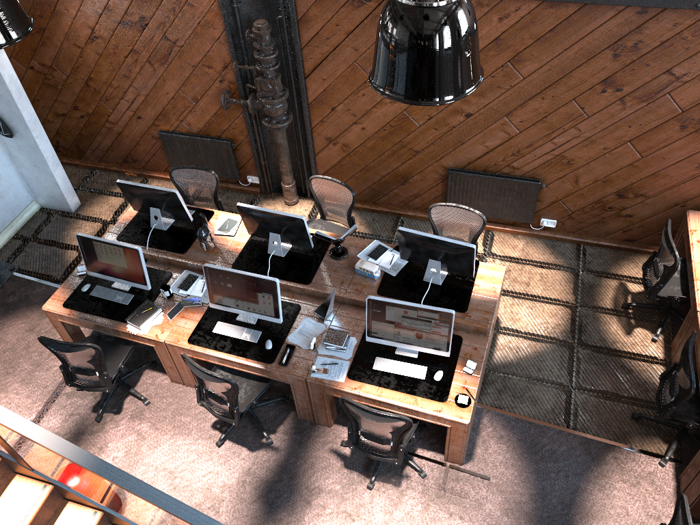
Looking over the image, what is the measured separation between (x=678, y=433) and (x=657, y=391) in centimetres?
43

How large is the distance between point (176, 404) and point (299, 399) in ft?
4.27

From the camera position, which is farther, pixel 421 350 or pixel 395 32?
pixel 421 350

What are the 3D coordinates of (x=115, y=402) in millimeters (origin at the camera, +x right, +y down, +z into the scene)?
(-2268, 1354, 5871)

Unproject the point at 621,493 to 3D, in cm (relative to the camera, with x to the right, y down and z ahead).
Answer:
(221, 189, 495)

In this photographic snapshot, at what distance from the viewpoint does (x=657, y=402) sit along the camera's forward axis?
504 cm

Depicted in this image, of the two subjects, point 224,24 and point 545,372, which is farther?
point 224,24

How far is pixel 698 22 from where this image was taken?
5027 millimetres

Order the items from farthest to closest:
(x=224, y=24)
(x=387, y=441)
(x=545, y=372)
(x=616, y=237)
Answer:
(x=616, y=237) > (x=224, y=24) > (x=545, y=372) > (x=387, y=441)

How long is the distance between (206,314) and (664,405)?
400 cm

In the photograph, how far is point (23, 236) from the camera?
25.2 ft

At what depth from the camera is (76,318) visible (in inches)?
224

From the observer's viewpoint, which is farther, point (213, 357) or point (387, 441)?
point (213, 357)

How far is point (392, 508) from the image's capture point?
4988 millimetres

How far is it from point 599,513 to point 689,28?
13.3 ft

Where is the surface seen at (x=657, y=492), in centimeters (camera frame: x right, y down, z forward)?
(251, 188, 494)

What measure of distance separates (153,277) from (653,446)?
15.9ft

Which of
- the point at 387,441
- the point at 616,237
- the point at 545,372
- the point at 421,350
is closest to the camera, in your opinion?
the point at 387,441

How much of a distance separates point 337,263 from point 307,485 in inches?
81.0

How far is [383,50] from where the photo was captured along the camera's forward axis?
2.24 m

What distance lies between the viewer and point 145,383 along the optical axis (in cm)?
599

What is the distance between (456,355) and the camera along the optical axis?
5108 millimetres

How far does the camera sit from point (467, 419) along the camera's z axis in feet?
15.4
